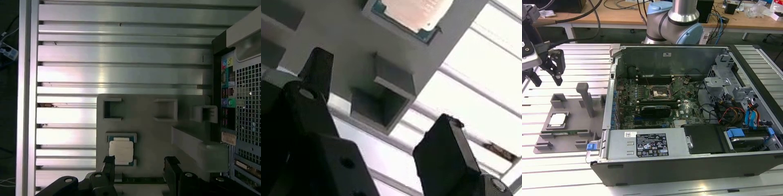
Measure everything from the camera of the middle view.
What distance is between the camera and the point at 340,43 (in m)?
0.297

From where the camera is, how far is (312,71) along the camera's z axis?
0.128 meters

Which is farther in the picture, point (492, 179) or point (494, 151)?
point (494, 151)

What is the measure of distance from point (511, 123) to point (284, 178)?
28.2cm

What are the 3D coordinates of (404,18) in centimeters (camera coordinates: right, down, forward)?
(0.9, -5.5, 27.6)

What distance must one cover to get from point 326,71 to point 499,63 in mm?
216

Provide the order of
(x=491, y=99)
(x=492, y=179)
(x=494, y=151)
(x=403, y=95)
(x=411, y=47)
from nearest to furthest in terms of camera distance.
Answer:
(x=492, y=179) < (x=403, y=95) < (x=411, y=47) < (x=491, y=99) < (x=494, y=151)

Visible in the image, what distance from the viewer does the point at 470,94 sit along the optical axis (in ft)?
1.081

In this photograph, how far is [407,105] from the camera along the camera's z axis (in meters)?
0.281

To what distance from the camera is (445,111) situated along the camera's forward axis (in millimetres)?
336

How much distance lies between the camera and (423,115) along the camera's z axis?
0.337m

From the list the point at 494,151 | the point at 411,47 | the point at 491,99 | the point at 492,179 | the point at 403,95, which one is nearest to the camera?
the point at 492,179

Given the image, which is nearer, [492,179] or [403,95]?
[492,179]

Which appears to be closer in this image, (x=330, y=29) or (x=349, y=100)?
(x=330, y=29)

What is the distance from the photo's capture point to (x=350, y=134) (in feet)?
1.118

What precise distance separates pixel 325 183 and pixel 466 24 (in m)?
0.238

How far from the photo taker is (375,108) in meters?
0.305

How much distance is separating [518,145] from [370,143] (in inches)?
5.14

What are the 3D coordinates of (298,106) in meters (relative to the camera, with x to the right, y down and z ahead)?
(-0.024, 0.002, 0.101)

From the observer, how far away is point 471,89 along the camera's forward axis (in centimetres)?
32.7

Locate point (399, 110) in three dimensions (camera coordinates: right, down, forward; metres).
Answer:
(0.006, 0.009, 0.283)

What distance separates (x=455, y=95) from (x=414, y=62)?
1.89 inches

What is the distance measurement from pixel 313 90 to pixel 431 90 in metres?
0.219
